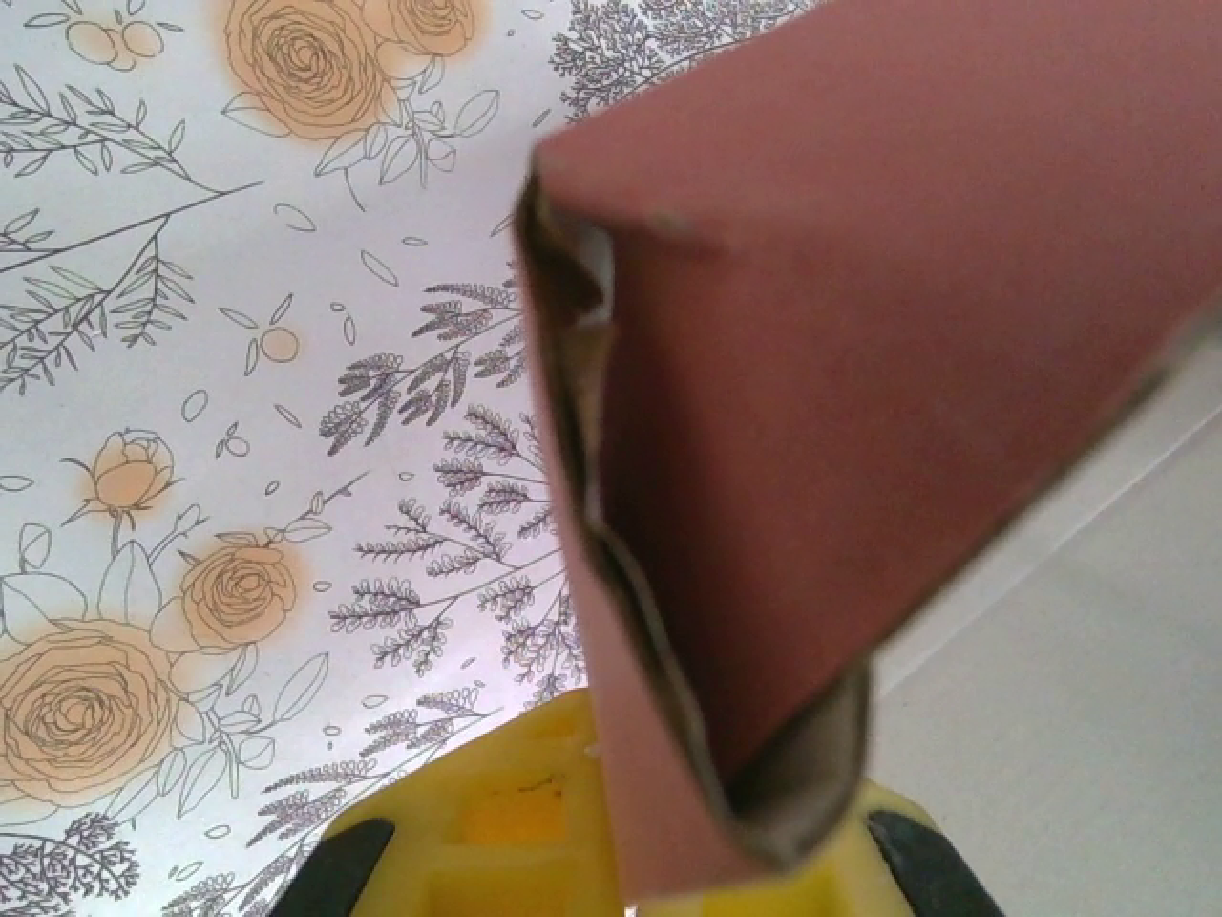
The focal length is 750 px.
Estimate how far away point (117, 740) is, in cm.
17.6
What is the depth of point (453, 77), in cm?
22.0
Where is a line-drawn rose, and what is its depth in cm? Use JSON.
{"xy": [298, 52], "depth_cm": 19.5}
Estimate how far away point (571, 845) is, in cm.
6.1
